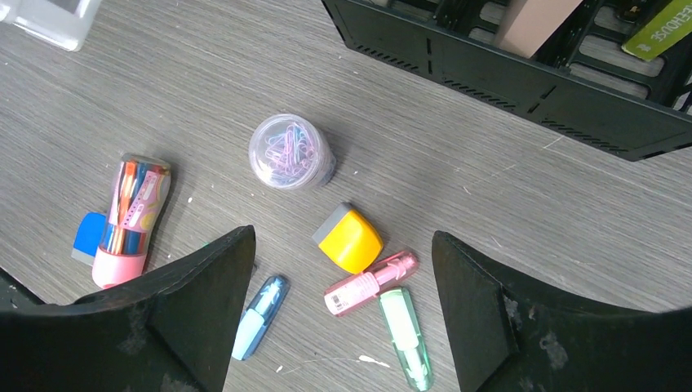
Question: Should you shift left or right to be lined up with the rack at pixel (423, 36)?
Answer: Confirmed: right.

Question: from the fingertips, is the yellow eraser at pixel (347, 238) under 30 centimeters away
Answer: yes

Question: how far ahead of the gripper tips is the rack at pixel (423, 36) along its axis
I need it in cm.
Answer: 14.8 centimeters along the approach axis.

